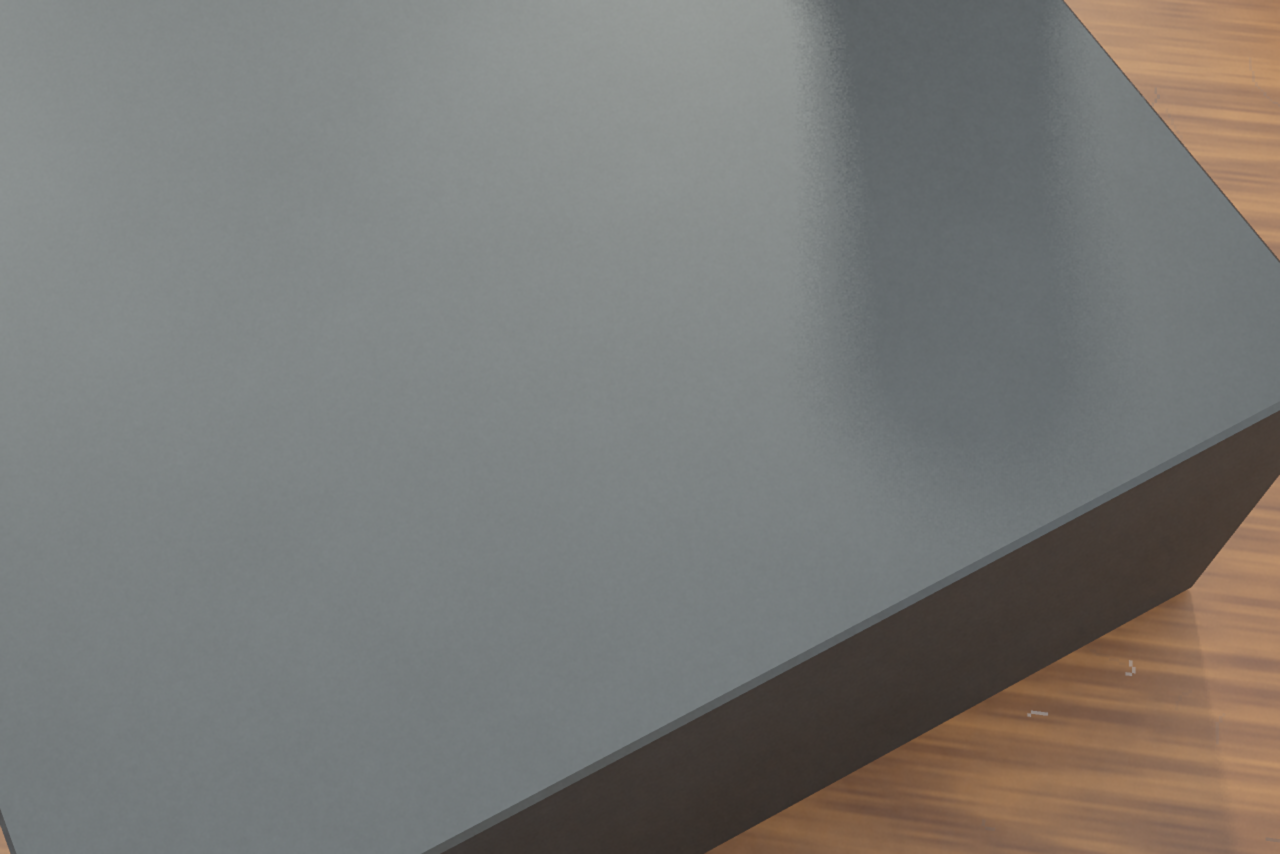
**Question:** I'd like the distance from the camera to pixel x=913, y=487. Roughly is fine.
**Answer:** 8 inches

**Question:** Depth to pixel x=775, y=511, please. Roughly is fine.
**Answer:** 8 inches

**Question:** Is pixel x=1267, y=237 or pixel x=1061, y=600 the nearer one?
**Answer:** pixel x=1061, y=600

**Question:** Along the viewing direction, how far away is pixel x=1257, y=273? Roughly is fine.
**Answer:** 8 inches

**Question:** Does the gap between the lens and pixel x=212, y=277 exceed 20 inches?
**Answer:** no

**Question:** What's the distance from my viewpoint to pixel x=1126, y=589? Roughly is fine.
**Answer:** 10 inches

